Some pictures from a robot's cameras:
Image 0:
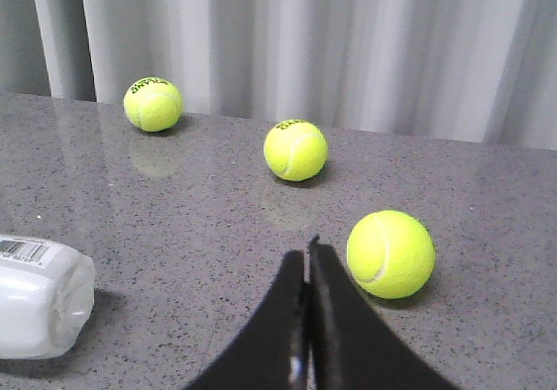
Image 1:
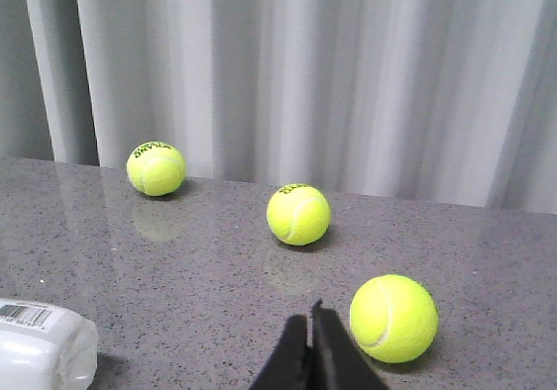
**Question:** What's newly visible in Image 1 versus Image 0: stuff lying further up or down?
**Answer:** up

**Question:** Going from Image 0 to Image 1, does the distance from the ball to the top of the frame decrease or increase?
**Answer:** increase

